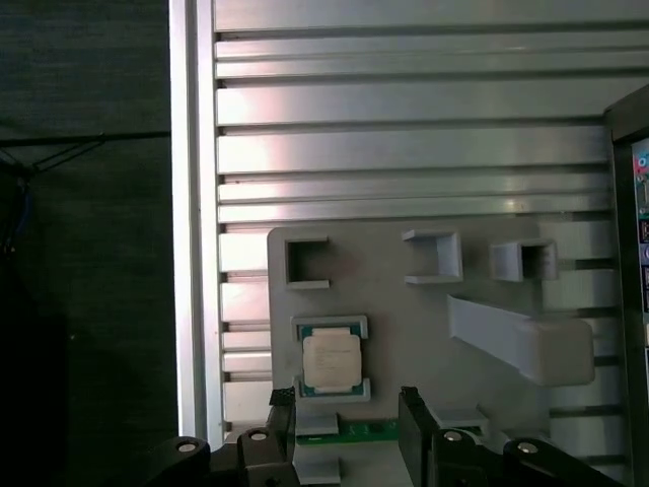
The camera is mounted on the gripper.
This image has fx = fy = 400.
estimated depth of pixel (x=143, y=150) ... 1195 mm.
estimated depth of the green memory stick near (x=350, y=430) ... 300 mm.
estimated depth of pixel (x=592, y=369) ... 179 mm.
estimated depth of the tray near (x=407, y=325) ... 318 mm.
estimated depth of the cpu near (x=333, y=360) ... 301 mm.
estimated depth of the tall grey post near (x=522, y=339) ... 189 mm.
